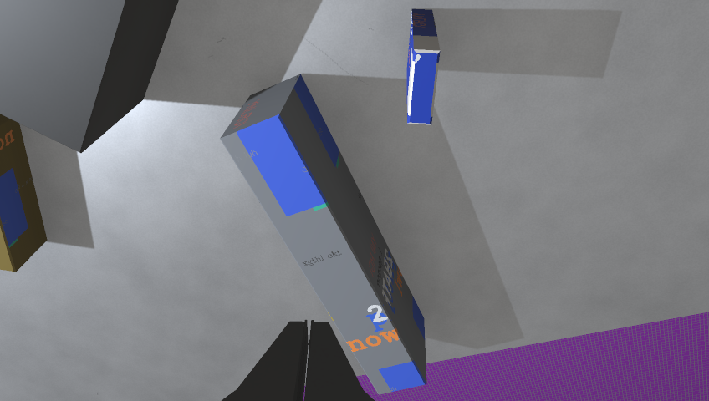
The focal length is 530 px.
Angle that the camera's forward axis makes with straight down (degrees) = 32°
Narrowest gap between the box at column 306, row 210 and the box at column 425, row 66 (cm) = 4.6 cm
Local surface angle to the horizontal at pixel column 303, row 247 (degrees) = 0°
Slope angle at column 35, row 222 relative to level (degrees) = 90°
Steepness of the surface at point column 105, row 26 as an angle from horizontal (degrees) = 0°
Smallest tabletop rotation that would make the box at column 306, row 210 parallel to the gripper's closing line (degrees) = 65°
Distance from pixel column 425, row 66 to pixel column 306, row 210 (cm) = 8.3 cm
